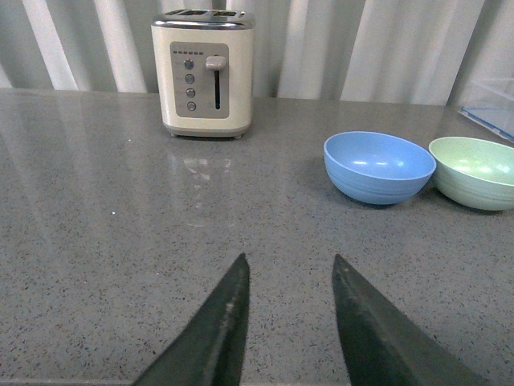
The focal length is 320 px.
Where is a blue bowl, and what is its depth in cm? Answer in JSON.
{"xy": [379, 166], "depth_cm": 44.8}
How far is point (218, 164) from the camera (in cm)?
47.5
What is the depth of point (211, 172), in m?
0.46
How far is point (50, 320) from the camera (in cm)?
24.6
